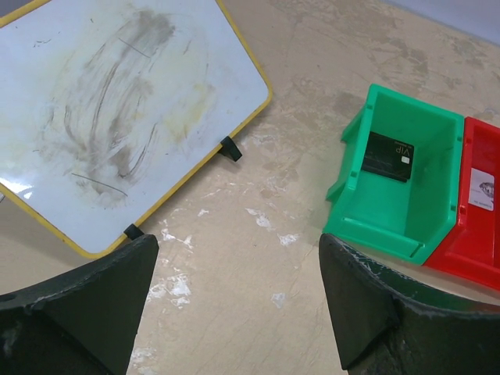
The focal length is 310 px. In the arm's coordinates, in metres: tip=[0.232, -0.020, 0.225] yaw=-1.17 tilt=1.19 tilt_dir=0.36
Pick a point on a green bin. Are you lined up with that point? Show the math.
Green bin: at (400, 219)
Spot straight below the gripper: (225, 277)
Offset right in the picture ~ 0.222 m
Offset up in the picture ~ 0.073 m
Picture right, in the arm's axes = (cos(yaw), sin(yaw)) = (cos(-1.17), sin(-1.17)) = (0.390, -0.921)
Picture up, in the arm's axes = (-sin(yaw), cos(yaw)) = (0.921, 0.390)
Move = offset right * picture right + offset up * picture up = 0.222 * (0.390, -0.921) + 0.073 * (0.921, 0.390) = (0.154, -0.176) m
Goal = tip + move = (0.232, -0.020) + (0.154, -0.176) = (0.386, -0.196) m
Distance to move = sqrt(0.154**2 + (-0.176)**2) = 0.234 m
Lined up (within 0.02 m)? 0.234 >= 0.02, so no
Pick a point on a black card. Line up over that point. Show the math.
Black card: at (387, 156)
Spot straight below the gripper: (225, 277)
Offset right in the picture ~ 0.215 m
Offset up in the picture ~ 0.159 m
Picture right, in the arm's axes = (cos(yaw), sin(yaw)) = (cos(-1.17), sin(-1.17)) = (0.390, -0.921)
Picture up, in the arm's axes = (-sin(yaw), cos(yaw)) = (0.921, 0.390)
Move = offset right * picture right + offset up * picture up = 0.215 * (0.390, -0.921) + 0.159 * (0.921, 0.390) = (0.230, -0.136) m
Goal = tip + move = (0.232, -0.020) + (0.230, -0.136) = (0.462, -0.156) m
Distance to move = sqrt(0.230**2 + (-0.136)**2) = 0.267 m
Lined up before the move (within 0.02 m)? 0.267 >= 0.02, so no
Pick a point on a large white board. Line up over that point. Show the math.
Large white board: at (122, 91)
Spot straight below the gripper: (225, 277)
Offset right in the picture ~ -0.113 m
Offset up in the picture ~ 0.173 m
Picture right, in the arm's axes = (cos(yaw), sin(yaw)) = (cos(-1.17), sin(-1.17)) = (0.390, -0.921)
Picture up, in the arm's axes = (-sin(yaw), cos(yaw)) = (0.921, 0.390)
Move = offset right * picture right + offset up * picture up = -0.113 * (0.390, -0.921) + 0.173 * (0.921, 0.390) = (0.115, 0.172) m
Goal = tip + move = (0.232, -0.020) + (0.115, 0.172) = (0.347, 0.152) m
Distance to move = sqrt(0.115**2 + 0.172**2) = 0.207 m
Lined up before the move (within 0.02 m)? 0.207 >= 0.02, so no
